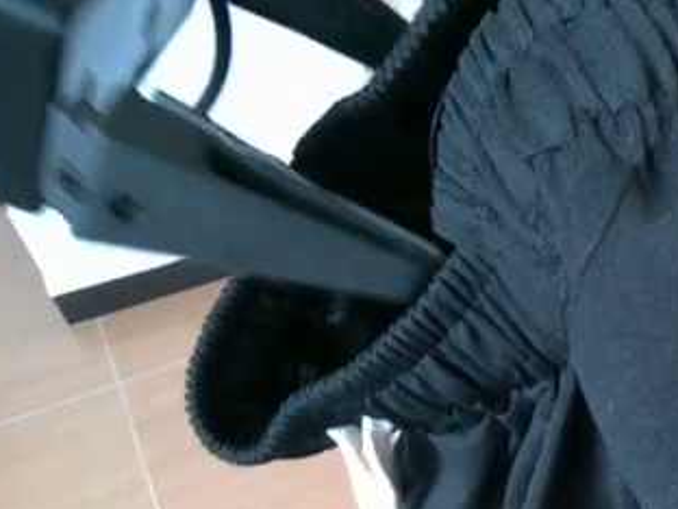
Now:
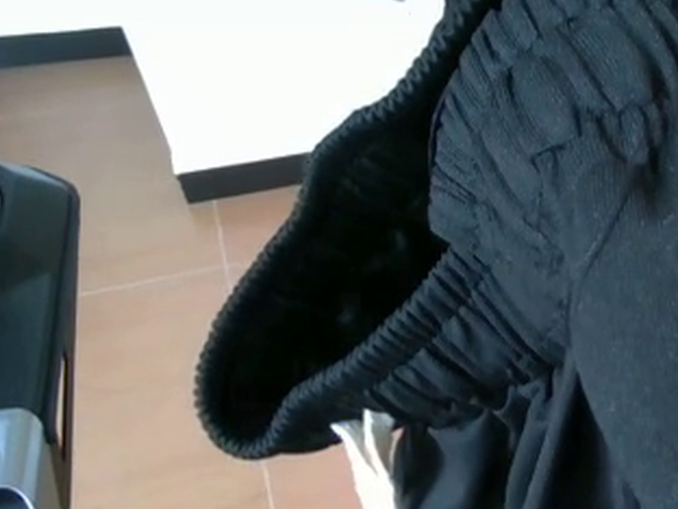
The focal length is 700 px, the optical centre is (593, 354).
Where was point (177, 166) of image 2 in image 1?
[51, 288]
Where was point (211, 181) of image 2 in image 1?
[93, 298]
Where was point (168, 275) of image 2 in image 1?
[53, 403]
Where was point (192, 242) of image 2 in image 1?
[78, 364]
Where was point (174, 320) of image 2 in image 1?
[66, 451]
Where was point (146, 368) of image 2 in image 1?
[39, 507]
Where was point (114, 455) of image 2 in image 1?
out of view
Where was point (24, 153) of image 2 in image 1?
out of view
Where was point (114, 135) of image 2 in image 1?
out of view
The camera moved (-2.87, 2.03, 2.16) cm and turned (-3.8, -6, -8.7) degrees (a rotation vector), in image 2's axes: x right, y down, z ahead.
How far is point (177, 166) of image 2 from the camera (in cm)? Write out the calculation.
In image 1: (51, 288)
Lens distortion: too large to triangulate
Depth ≈ 163.1 cm
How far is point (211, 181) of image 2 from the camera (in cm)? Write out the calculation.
In image 1: (93, 298)
Lens distortion: too large to triangulate
Depth ≈ 170.3 cm
